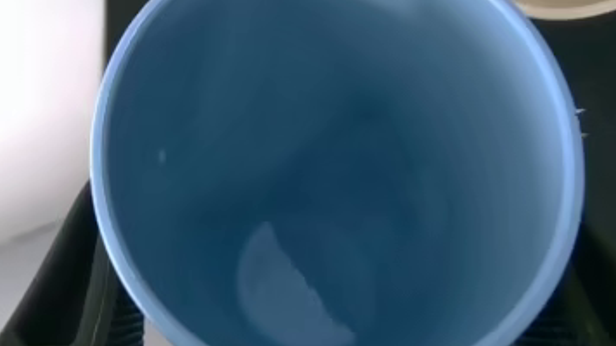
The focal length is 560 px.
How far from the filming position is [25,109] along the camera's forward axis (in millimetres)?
545

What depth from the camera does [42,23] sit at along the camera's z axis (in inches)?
19.56

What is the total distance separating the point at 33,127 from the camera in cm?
56.5

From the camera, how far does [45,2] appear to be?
19.12 inches

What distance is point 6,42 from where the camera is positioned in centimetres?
48.8

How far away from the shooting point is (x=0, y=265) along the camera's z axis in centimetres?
62.6

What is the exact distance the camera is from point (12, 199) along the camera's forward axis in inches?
24.04

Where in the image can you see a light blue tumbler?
(338, 166)

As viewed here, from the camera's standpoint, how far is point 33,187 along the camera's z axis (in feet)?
2.030
